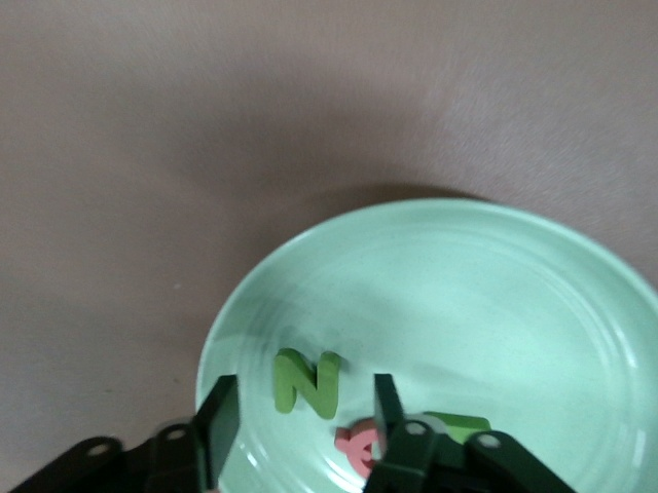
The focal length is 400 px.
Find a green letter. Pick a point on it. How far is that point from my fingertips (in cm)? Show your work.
Where the fingertips would meet: pixel (305, 392), depth ≈ 16.4 cm
Green letter: pixel (305, 383), depth ≈ 18.1 cm
Ahead = object depth − fingertip depth = 18.1 − 16.4 = 1.7 cm
Right of the fingertips ≈ -0.1 cm
Down from the fingertips ≈ 0.2 cm
Straight-line distance = √(ahead² + right² + down²) = √(1.7² + (-0.1)² + 0.2²) = 1.7 cm
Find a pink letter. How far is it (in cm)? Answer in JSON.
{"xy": [360, 448], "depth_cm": 18.8}
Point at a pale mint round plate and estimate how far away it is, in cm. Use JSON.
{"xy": [494, 309], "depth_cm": 16.5}
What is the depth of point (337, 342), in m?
0.18
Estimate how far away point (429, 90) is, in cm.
15.3
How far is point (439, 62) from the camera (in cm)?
15.0
